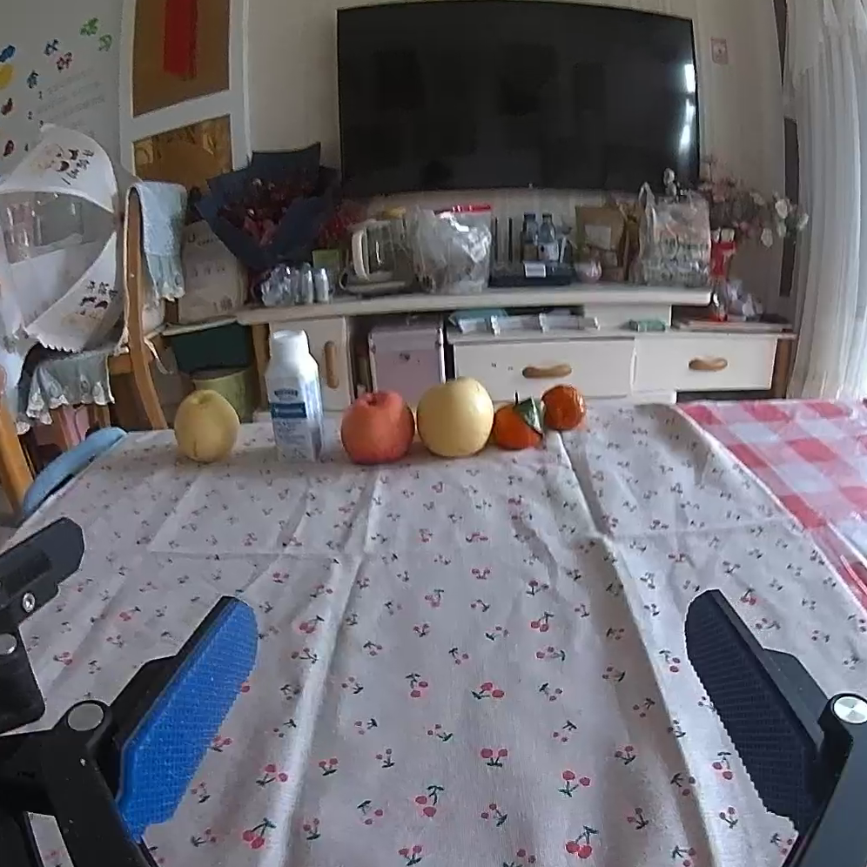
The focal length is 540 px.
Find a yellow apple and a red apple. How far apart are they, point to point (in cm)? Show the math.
Yellow apple: pixel (454, 417), depth ≈ 52.3 cm
Red apple: pixel (376, 426), depth ≈ 51.4 cm
Gap in the image plane ≈ 7.6 cm
Depth gap = 52.3 - 51.4 = 0.9 cm
Straight-line distance = √(gap in the image plane² + depth gap²) = √(7.6² + 0.9²) = 7.7 cm
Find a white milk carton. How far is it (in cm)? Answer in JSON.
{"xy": [294, 396], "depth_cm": 51.8}
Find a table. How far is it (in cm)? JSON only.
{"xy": [472, 744], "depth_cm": 24.6}
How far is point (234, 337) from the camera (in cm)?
154.4
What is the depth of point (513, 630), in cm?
32.3
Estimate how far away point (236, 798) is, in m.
0.206
